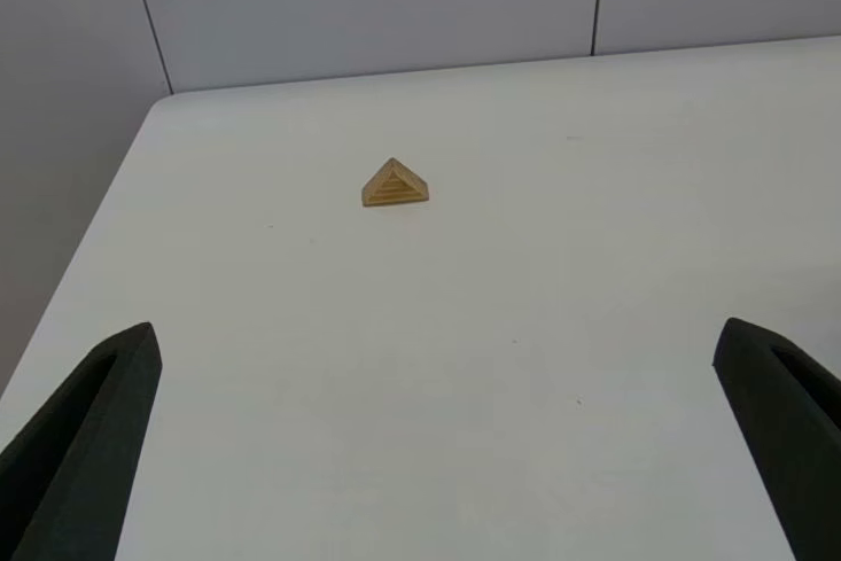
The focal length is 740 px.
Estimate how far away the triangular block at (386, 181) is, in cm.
53.8
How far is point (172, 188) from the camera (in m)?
0.573
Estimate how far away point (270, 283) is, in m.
0.477
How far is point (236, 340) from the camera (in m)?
0.441
